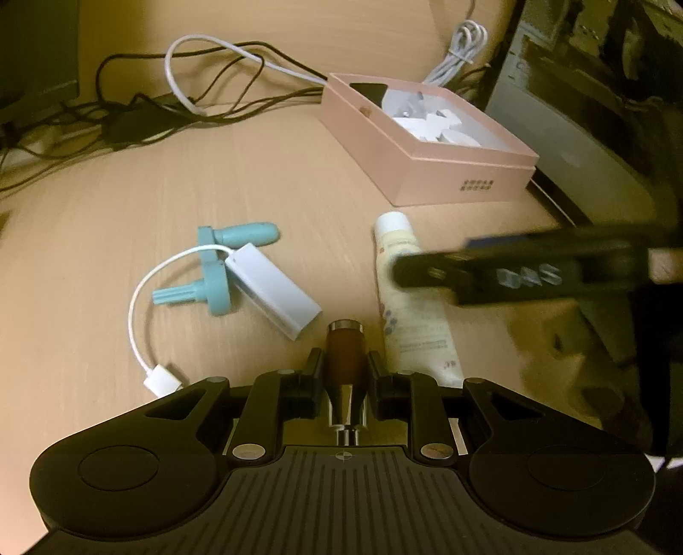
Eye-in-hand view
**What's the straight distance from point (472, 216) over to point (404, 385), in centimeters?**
25.9 cm

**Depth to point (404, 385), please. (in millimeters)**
100 mm

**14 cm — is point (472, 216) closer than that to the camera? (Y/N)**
N

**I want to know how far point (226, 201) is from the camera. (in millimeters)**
251 mm

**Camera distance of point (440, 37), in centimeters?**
38.3 cm

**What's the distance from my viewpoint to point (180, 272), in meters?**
0.197 m

